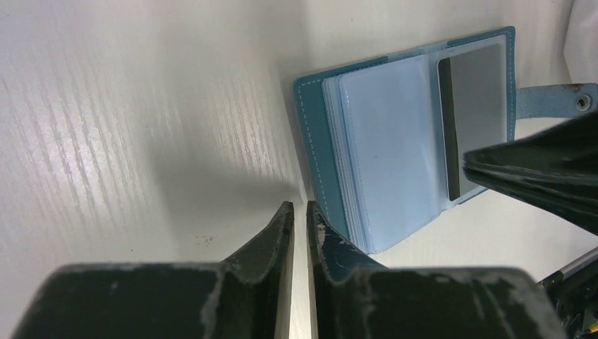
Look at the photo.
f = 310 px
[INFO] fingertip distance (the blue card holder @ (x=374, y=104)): 63 millimeters
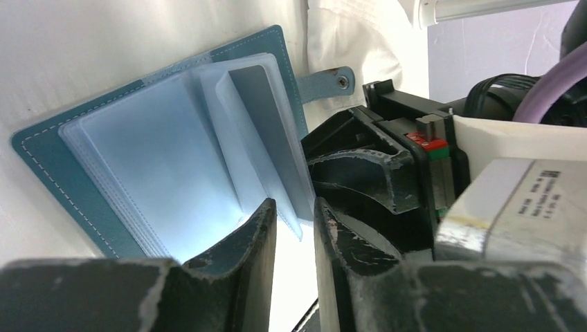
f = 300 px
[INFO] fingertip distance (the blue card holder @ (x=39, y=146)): 110 millimeters
